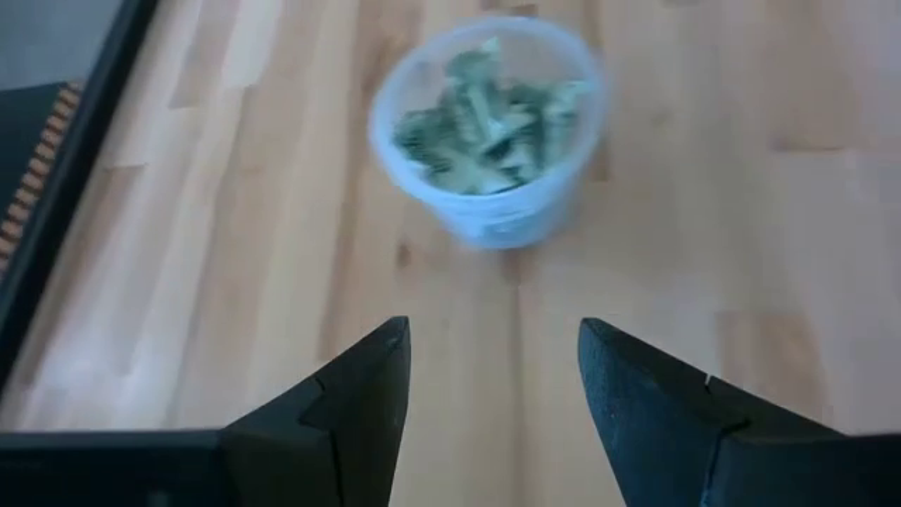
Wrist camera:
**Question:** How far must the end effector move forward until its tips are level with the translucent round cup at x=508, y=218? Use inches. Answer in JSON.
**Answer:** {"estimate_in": 4.1}

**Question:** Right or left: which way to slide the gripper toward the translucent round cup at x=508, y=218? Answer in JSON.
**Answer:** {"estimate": "right"}

